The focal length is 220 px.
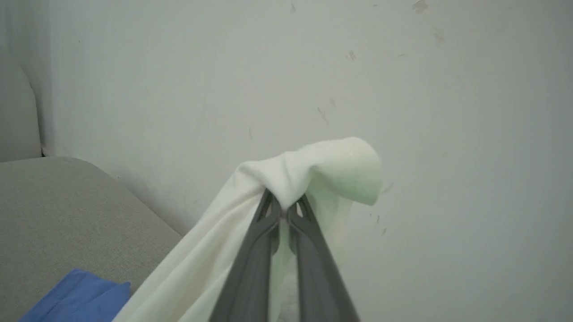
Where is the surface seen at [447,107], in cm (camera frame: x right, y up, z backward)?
(21.4, 6.9, -28.6)

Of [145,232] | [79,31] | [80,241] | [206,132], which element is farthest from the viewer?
[79,31]

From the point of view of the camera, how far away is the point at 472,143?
11.06 inches

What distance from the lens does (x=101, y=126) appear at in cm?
67.0

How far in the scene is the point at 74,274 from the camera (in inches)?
11.05

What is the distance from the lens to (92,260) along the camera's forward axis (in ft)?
1.034

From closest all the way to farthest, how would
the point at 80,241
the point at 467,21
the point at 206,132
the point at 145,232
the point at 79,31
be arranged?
the point at 467,21 → the point at 80,241 → the point at 145,232 → the point at 206,132 → the point at 79,31

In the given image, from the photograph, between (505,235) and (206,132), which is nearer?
(505,235)

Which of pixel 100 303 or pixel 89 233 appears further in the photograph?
pixel 89 233

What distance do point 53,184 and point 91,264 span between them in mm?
219

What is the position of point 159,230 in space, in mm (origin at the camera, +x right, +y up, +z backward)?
(-246, -139, -427)

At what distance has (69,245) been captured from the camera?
0.318 meters

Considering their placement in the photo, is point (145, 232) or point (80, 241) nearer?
point (80, 241)

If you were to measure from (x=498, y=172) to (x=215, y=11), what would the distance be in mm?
521

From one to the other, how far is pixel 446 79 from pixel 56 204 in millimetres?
642

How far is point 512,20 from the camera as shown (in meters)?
0.240

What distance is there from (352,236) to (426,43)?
1.016 feet

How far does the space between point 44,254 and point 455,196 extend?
0.579 metres

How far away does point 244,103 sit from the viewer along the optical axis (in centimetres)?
42.2

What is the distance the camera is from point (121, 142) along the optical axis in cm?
63.7

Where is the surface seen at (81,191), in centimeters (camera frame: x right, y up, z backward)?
(-40.3, -6.2, -42.3)

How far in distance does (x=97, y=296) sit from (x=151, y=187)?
0.378 m

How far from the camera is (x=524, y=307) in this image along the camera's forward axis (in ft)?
0.938
